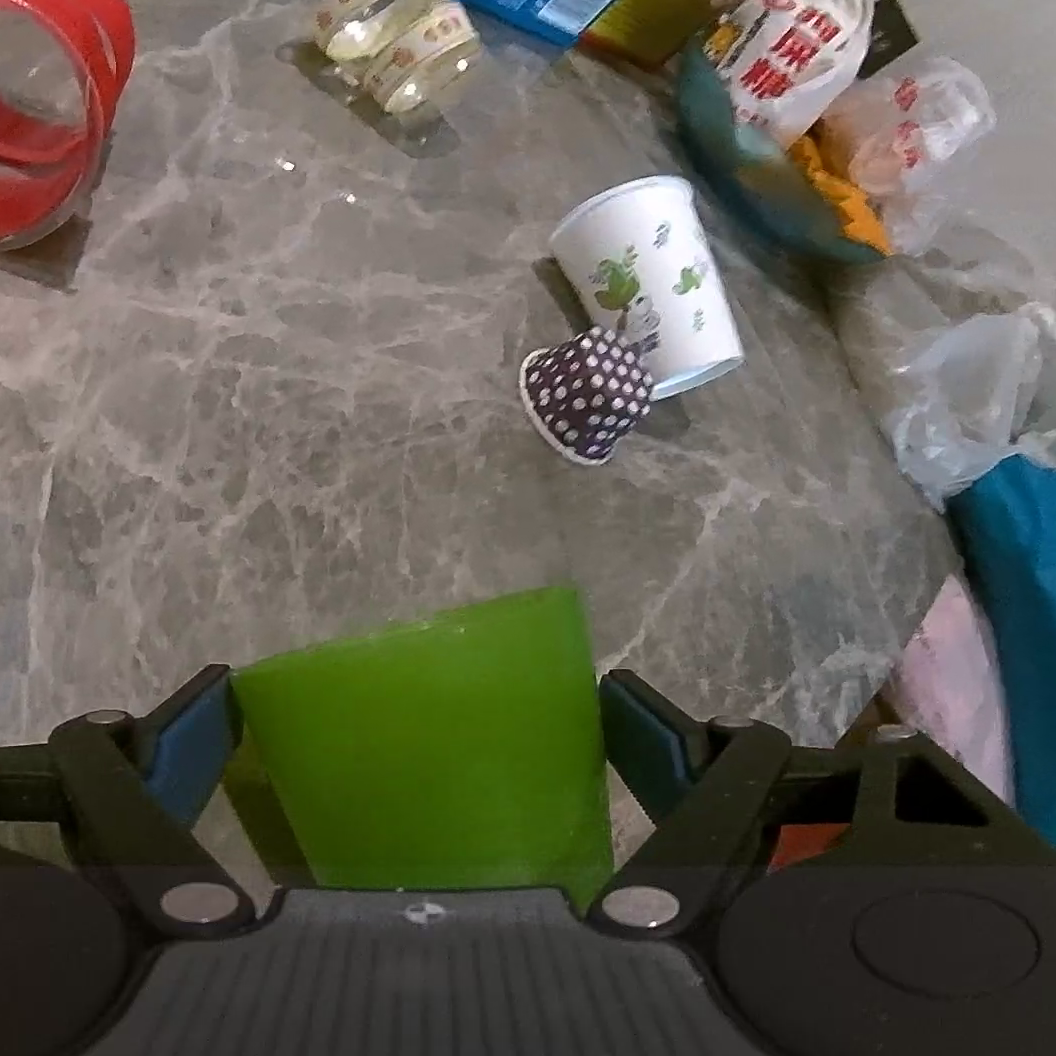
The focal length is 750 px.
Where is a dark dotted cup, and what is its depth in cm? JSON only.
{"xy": [583, 398], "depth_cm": 24.8}
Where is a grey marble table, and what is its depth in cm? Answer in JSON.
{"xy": [218, 361], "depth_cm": 19.8}
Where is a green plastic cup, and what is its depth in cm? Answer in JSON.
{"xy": [429, 752], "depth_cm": 11.5}
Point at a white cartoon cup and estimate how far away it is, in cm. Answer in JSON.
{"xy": [659, 282], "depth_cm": 26.6}
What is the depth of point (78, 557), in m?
0.155
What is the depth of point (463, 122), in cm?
33.3
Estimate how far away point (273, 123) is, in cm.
25.4
